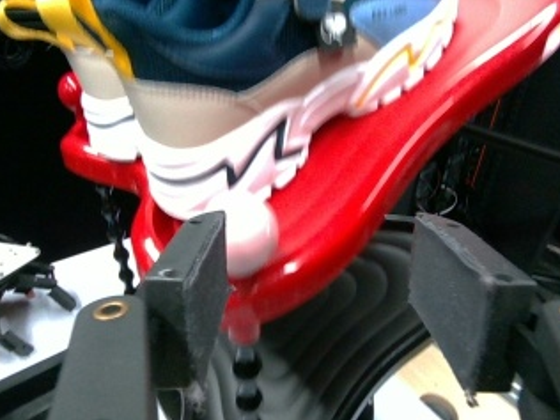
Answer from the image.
Input: In this picture, how far from the camera is the knob seen at (252,240)?
Output: Approximately 14.5 centimetres
Input: So how far away from us is pixel (55,350) in this picture?
Output: Approximately 50.8 centimetres
Input: whats closer to the camera pixel (303,385) or pixel (353,199)
Output: Pixel (353,199)
Input: What's the z-distance of pixel (449,158) from the camera?
Output: Approximately 174.1 centimetres
Input: I'd like the distance from the camera to pixel (233,178).
Output: Approximately 18.2 centimetres
